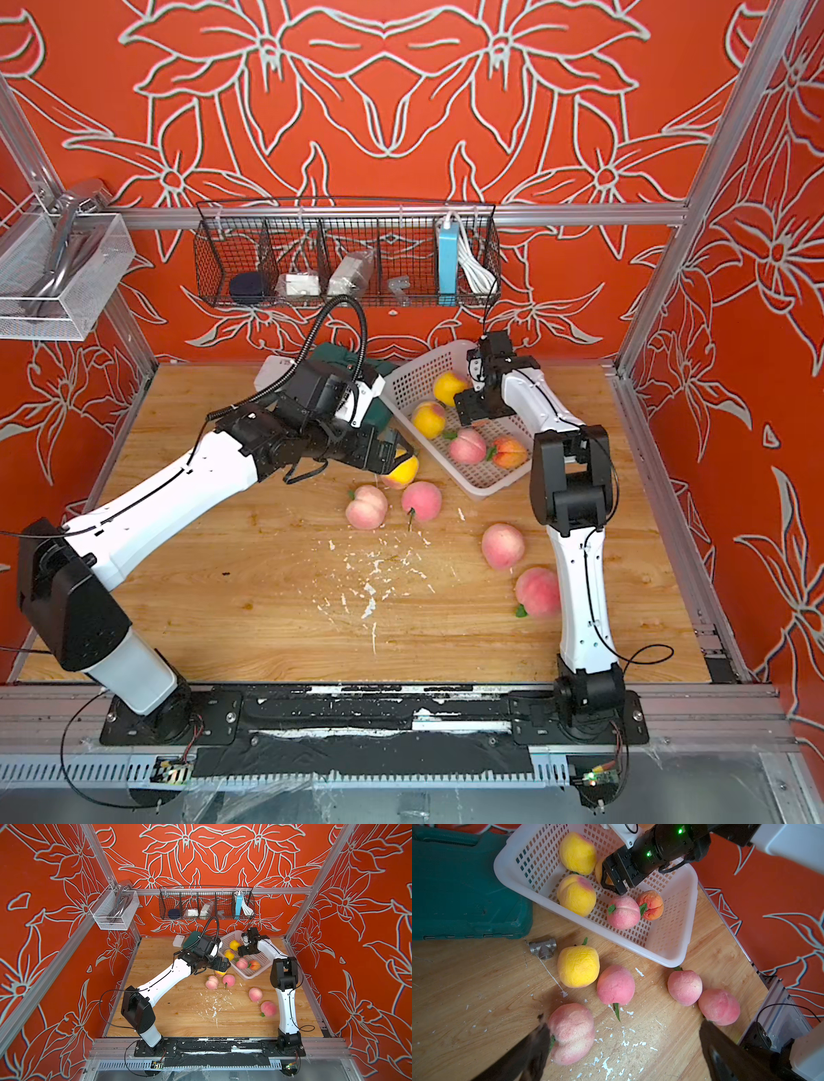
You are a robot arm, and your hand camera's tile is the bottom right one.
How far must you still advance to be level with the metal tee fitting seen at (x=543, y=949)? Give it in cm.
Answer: 19.1 centimetres more.
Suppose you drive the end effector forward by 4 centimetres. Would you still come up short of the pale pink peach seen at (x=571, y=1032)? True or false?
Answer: true
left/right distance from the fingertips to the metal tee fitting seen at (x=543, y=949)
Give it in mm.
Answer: Something like 151 millimetres left.
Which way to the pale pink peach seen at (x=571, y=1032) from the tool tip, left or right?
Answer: Left, that's it.
